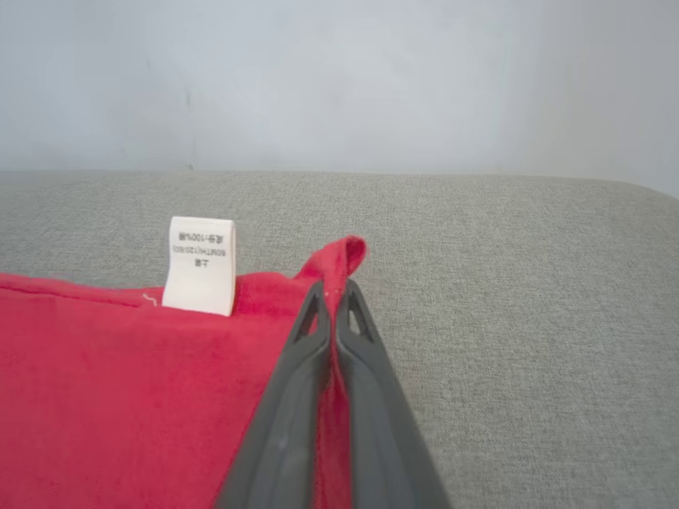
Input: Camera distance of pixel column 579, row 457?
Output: As far as I can tell, pixel column 579, row 457 is 12.2 centimeters from the camera.
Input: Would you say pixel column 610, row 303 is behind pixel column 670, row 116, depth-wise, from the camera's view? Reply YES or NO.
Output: NO
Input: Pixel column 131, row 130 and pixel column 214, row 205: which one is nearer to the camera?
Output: Comparing pixel column 131, row 130 with pixel column 214, row 205, the nearer to the camera is pixel column 214, row 205.
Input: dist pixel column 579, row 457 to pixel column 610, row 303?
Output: A string stretched from pixel column 579, row 457 to pixel column 610, row 303 would measure 9.3 centimeters.
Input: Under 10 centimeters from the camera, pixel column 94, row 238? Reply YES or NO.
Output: NO
